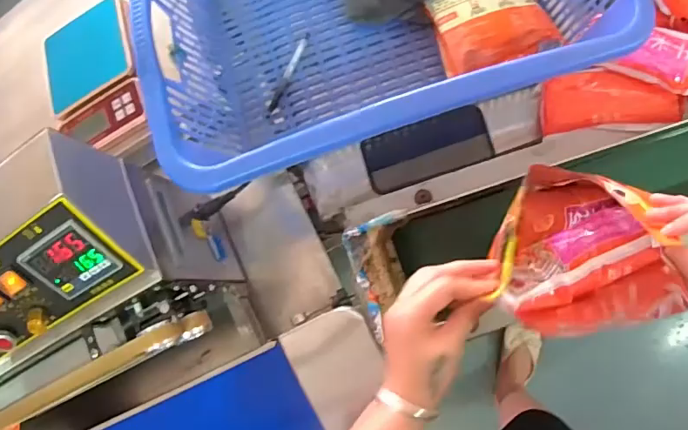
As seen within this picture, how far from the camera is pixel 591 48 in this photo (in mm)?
507

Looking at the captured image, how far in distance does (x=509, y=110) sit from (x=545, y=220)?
29.7 cm

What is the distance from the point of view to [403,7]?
69.4cm

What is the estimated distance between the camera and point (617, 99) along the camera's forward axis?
63.2 cm

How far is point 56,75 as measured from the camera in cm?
72.0

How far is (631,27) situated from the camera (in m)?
0.491

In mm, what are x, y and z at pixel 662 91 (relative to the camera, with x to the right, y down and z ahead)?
(425, -173, 620)

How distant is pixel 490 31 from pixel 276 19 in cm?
31.9

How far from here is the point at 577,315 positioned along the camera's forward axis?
44.3 cm

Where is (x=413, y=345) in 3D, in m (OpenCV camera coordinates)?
(0.051, 0.099, 0.396)

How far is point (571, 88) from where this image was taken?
2.208 ft

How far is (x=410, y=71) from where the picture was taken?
72.2 cm

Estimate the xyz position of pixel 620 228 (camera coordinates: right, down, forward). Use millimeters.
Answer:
(247, 12, 435)

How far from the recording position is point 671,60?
0.584 meters
